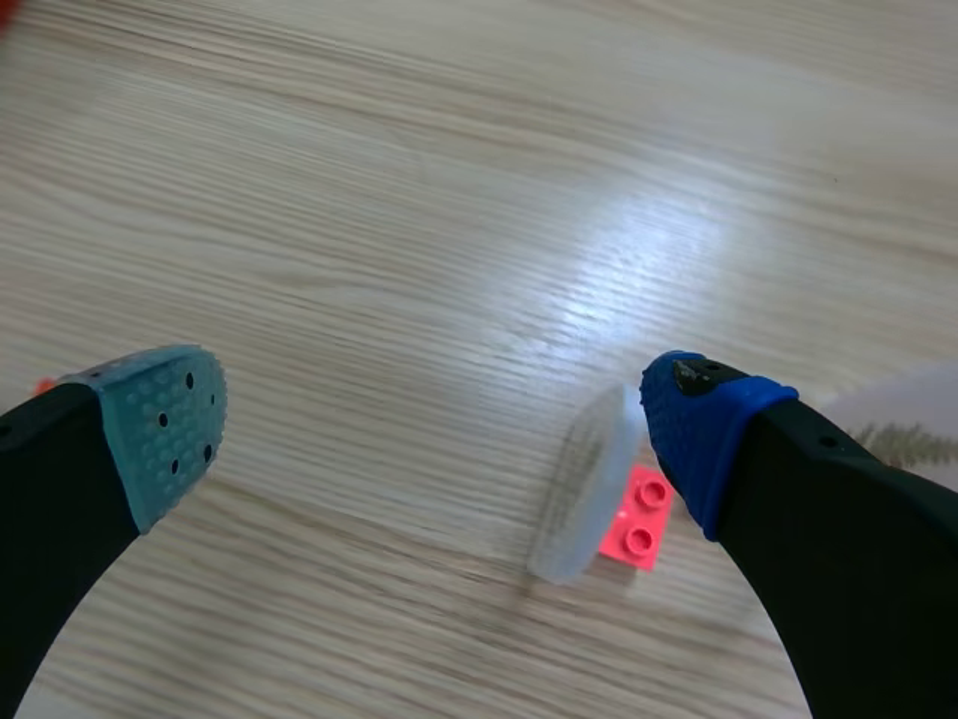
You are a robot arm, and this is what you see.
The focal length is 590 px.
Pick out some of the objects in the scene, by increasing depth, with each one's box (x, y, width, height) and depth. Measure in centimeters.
red object: [599, 466, 75, 106]; 21.1 cm
translucent white plastic lid: [528, 385, 120, 199]; 22.1 cm

